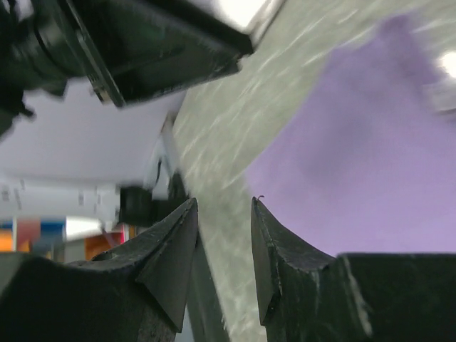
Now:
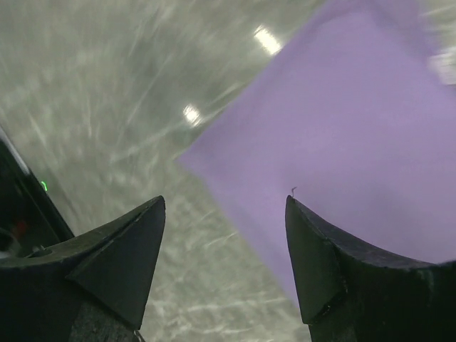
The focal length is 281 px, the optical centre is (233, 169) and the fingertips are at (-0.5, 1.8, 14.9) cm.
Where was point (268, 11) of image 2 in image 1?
[312, 70]
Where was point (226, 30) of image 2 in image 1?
[287, 90]
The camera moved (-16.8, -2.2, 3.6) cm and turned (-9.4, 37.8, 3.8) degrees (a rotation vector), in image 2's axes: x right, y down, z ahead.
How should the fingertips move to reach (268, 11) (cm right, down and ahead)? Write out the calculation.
In image 1: (312, 70)
Lens distortion: small
Corrected for the turn = (312, 70) rotated by (9.4, -37.8, -3.8) degrees = (107, 8)
Parallax in x = 107 − 268 = -161 px
Pixels from centre = 107 − 233 = -126 px
Depth = (focal length × move right − pixels from centre × move ahead) / parallax = (281 × (-16.8) − (-126) × 3.6) / (-161) = (-4720.8 − (-453.6)) / (-161) = -4267.2 / (-161) = 26.5 cm
Right of the camera ≈ 3.3 cm
Down from the camera ≈ -15.1 cm
Offset = (right, down, depth) − fingertips = (3.3, -15.1, 26.5) − (-0.5, 1.8, 14.9) = (3.8, -16.9, 11.6) cm
Would the fingertips close on that exact spot? no
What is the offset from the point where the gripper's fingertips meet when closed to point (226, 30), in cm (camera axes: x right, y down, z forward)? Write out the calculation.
In image 1: (287, 90)
Lens distortion: small
Corrected for the turn = (287, 90) rotated by (9.4, -37.8, -3.8) degrees = (78, 26)
Parallax in x = 78 − 226 = -148 px
Pixels from centre = 78 − 233 = -155 px
Depth = (focal length × move right − pixels from centre × move ahead) / parallax = (281 × (-16.8) − (-155) × 3.6) / (-148) = (-4720.8 − (-558)) / (-148) = -4162.8 / (-148) = 28.1 cm
Right of the camera = (x − centre x) × depth / focal length = (226 − 233) × 28.1 / 281 = -0.7 cm
Down from the camera = (y − centre y) × depth / focal length = (30 − 169) × 28.1 / 281 = -13.9 cm
Offset = (right, down, depth) − fingertips = (-0.7, -13.9, 28.1) − (-0.5, 1.8, 14.9) = (-0.2, -15.7, 13.2) cm
Would the fingertips close on that exact spot? no
